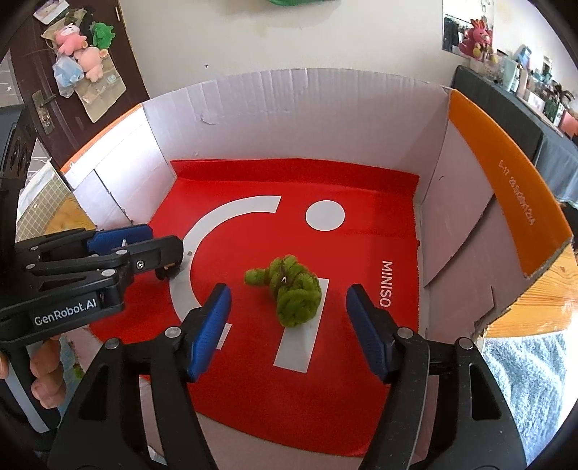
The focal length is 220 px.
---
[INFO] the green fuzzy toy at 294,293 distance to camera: 12 cm
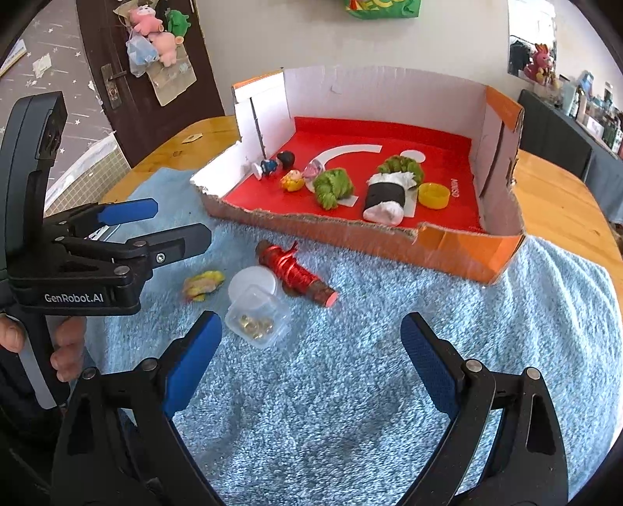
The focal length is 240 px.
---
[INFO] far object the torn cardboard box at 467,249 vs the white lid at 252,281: the white lid
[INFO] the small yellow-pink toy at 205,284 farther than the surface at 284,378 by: 4 cm
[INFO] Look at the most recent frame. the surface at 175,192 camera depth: 29 cm
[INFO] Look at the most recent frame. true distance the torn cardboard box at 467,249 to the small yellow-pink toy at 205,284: 18 cm
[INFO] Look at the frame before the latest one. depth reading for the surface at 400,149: 15 cm
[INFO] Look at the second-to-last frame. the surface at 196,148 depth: 20 cm
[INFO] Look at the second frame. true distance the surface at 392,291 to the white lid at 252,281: 10 cm
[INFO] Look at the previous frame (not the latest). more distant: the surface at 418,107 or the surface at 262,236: the surface at 262,236
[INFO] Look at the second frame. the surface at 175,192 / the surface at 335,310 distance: 27 cm
